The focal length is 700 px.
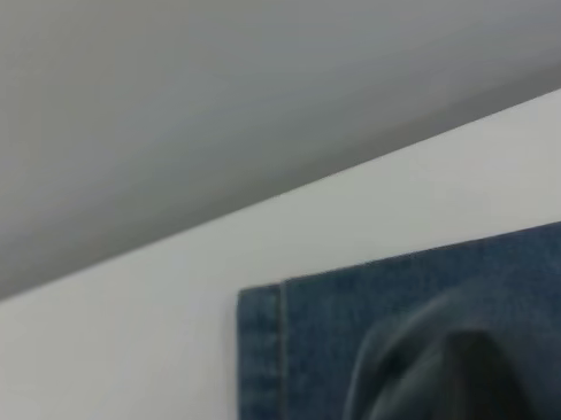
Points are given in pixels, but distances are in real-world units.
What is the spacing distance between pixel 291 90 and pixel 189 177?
71 millimetres

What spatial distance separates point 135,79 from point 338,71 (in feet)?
0.294

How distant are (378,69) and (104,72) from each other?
0.121m

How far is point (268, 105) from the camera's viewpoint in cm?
32.5

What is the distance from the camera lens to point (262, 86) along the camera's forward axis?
1.041ft

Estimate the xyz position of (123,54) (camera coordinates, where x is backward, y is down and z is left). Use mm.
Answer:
(-291, -64, 65)

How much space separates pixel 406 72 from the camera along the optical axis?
12.77 inches

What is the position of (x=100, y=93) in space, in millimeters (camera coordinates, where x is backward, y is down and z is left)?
(-304, -50, 77)

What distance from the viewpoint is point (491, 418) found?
0.100 metres

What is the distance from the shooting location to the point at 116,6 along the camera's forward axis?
0.899 feet

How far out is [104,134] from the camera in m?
0.322

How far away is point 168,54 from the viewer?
0.295 meters

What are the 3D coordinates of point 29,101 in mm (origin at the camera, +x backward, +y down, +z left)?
(-301, -46, 107)

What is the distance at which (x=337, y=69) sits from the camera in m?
0.316

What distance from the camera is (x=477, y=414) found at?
0.335ft

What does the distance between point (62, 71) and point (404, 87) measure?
5.99 inches
